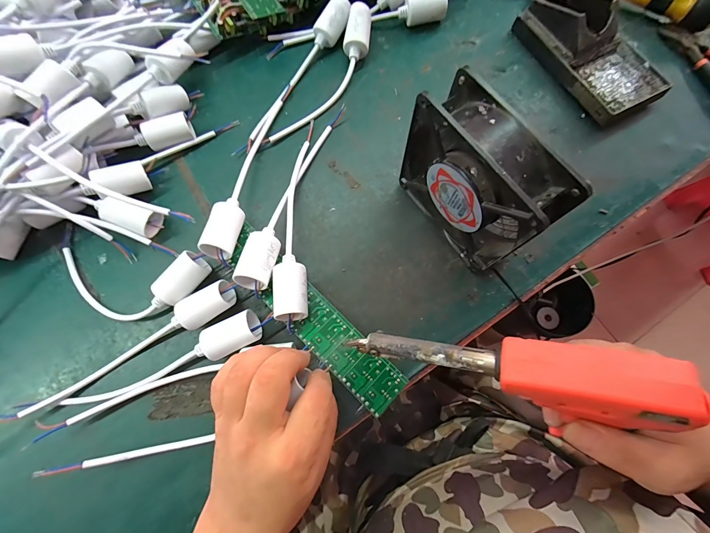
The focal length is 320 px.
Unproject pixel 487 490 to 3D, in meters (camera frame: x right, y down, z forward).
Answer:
(0.109, 0.184, 0.264)

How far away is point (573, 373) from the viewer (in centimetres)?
15.7

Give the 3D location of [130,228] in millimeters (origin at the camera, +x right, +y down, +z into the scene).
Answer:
(-202, -34, 289)

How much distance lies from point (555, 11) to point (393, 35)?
168 millimetres

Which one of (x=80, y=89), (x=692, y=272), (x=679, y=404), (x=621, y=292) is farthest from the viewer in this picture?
(x=621, y=292)

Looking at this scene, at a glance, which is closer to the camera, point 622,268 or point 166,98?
point 166,98

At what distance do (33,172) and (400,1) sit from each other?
0.405 m

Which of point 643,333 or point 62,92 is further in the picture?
point 643,333

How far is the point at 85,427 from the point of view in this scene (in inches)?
10.77

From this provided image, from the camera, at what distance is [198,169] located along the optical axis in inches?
13.04

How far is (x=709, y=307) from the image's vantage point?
107.6cm

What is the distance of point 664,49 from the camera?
36.2cm

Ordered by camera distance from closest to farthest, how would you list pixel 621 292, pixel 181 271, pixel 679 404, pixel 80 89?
pixel 679 404
pixel 181 271
pixel 80 89
pixel 621 292

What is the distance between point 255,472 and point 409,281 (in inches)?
7.37

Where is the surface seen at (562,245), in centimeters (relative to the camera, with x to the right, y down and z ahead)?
(19.7, -2.0, 30.2)

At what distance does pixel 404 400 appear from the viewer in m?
0.379

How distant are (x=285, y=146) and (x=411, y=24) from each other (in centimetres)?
21.1

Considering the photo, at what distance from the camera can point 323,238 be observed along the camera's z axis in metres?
0.309

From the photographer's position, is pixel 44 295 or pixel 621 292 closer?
pixel 44 295

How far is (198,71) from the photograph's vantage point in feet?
1.218

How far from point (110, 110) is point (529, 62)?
17.09 inches

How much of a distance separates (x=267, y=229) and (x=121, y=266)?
0.151 meters

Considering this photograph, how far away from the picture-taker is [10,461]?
0.844ft
